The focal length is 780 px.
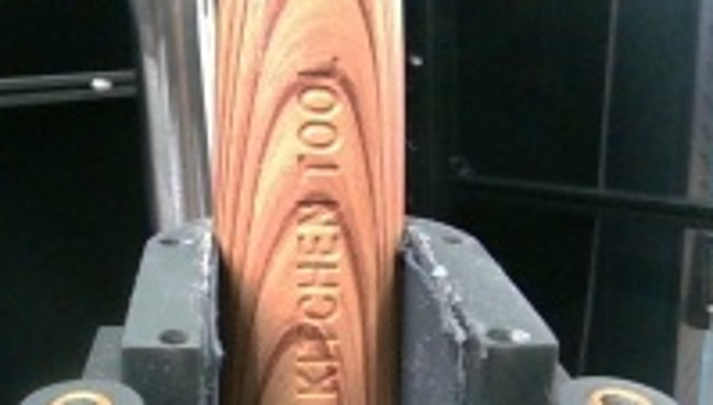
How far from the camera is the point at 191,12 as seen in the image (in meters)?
0.163

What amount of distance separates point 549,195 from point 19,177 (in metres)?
0.775

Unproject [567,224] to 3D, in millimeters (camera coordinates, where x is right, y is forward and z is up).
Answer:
(335, 1307, -38)

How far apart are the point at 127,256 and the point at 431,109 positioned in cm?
53.6

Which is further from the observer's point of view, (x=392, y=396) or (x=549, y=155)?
(x=549, y=155)

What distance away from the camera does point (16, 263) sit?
106.7 cm

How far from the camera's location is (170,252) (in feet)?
0.322

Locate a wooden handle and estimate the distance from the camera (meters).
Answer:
(309, 195), 0.098 meters

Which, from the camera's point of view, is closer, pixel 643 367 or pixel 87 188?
pixel 87 188

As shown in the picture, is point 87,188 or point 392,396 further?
point 87,188

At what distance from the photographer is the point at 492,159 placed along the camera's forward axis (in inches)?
51.90

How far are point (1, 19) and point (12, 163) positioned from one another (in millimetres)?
193

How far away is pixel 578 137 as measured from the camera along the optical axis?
124.9 cm

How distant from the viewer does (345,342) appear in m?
0.100

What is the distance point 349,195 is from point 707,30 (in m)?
1.264

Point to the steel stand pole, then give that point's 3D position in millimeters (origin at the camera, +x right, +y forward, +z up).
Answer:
(163, 66), at (-42, 165, 29)

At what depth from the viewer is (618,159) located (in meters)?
1.290

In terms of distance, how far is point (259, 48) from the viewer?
98 millimetres

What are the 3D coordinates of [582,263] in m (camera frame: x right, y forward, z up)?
(0.361, 1.314, -0.102)
